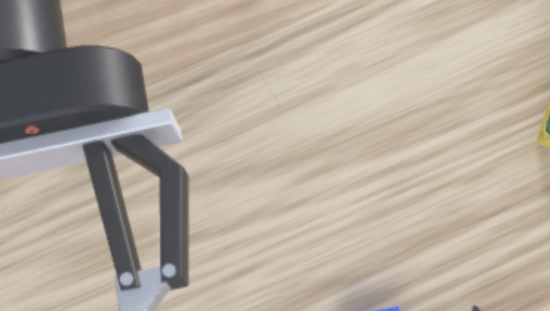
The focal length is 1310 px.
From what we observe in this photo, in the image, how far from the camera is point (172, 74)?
2.747ft

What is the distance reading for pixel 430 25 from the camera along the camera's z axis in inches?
33.13

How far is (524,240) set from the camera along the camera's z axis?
2.659 ft

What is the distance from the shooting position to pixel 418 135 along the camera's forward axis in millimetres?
826

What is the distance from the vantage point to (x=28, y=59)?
0.463 metres
